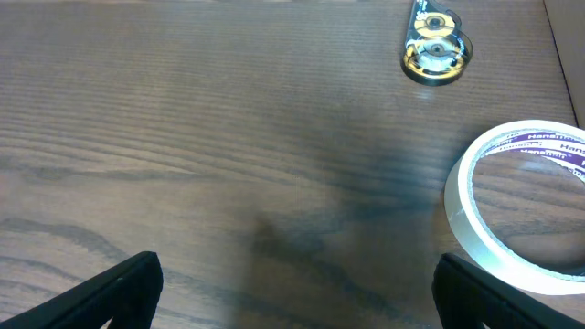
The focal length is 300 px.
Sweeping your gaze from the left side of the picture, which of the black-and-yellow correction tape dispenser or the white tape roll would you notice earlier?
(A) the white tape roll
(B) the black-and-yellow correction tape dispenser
B
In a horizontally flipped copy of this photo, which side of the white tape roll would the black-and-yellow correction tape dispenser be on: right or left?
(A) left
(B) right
B
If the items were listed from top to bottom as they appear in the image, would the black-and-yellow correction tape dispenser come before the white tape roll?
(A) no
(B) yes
B
